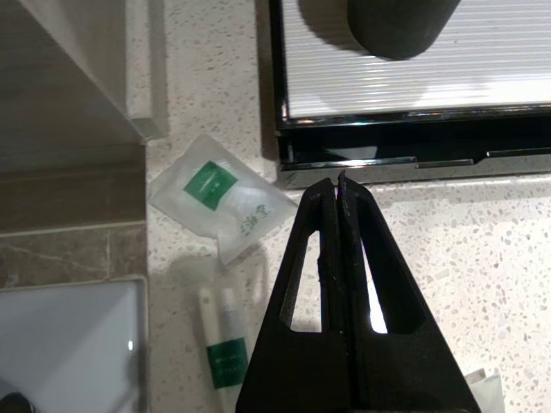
The point at (431, 84) sits 275 mm from the camera.
The point at (463, 340) sits 299 mm from the camera.
The point at (449, 307) sits 305 mm from the camera.
